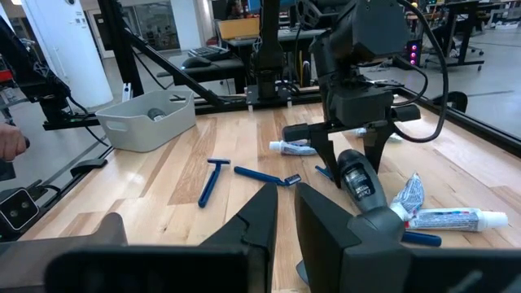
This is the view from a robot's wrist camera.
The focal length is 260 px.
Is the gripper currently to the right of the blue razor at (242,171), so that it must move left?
yes
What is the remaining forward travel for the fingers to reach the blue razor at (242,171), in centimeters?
About 30.0 centimeters, forward only.
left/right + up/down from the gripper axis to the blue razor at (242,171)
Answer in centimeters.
Move the gripper 4.1 centimeters to the left and 13.4 centimeters down.
